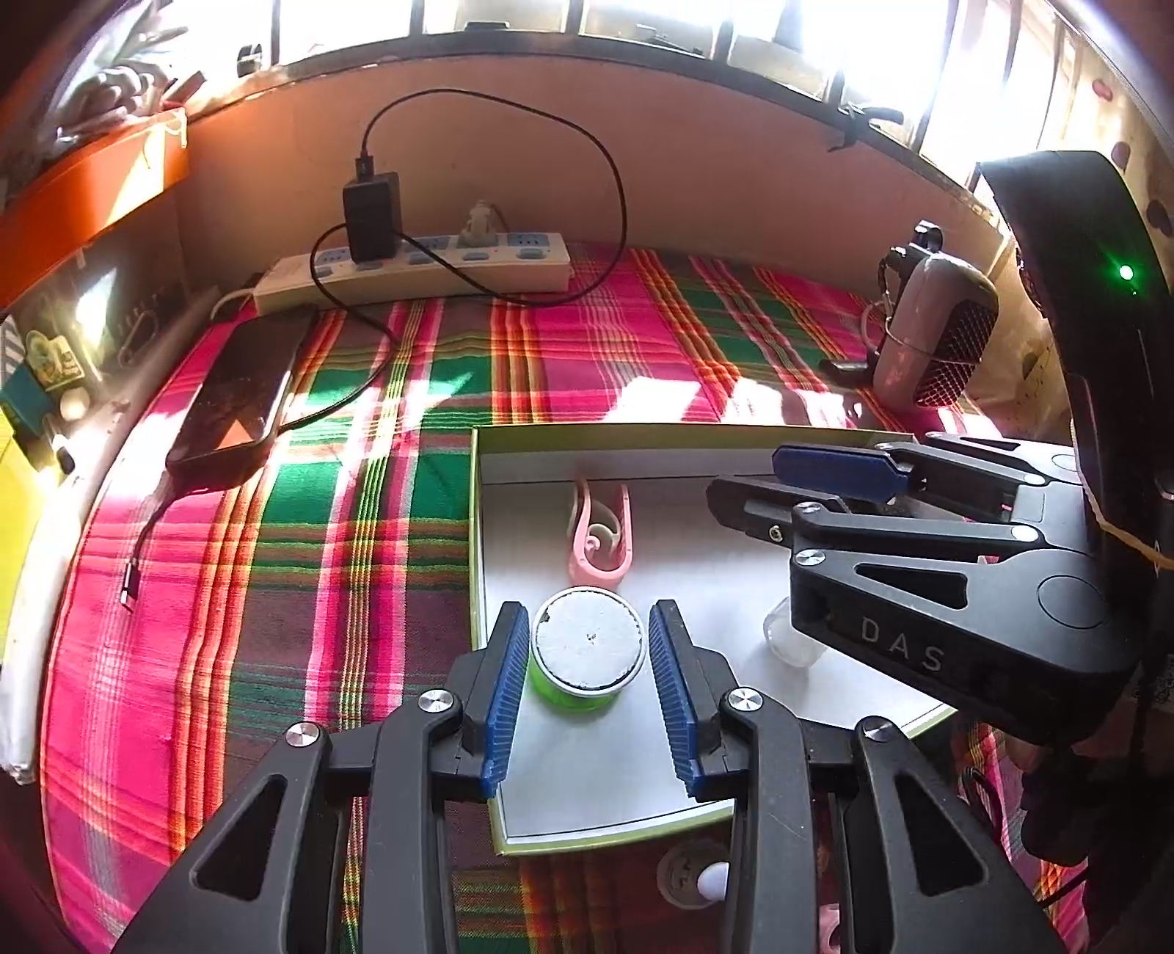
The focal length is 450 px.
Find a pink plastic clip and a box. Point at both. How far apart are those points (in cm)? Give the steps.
Pink plastic clip: at (601, 538), depth ≈ 17.2 cm
Box: at (588, 780), depth ≈ 12.8 cm
Difference across the image ≈ 7.7 cm
Depth difference = 17.2 - 12.8 = 4.4 cm
Total distance = √(difference across the image² + depth difference²) = √(7.7² + 4.4²) = 8.9 cm
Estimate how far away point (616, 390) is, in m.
0.247
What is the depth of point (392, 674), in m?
0.143
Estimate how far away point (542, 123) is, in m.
0.298
